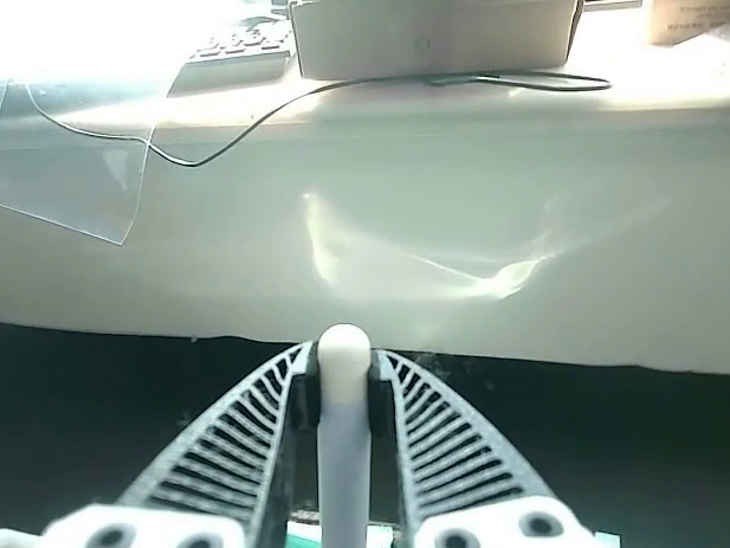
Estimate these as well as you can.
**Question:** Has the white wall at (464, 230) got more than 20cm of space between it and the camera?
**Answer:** Yes.

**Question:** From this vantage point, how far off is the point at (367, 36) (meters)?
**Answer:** 0.357m.

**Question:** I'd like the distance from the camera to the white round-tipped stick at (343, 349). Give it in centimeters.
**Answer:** 13.2cm.

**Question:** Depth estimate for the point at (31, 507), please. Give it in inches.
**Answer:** 19.0in.

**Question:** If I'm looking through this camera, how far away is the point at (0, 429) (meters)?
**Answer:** 0.575m.

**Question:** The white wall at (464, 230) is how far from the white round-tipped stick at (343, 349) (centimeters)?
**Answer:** 30.3cm.

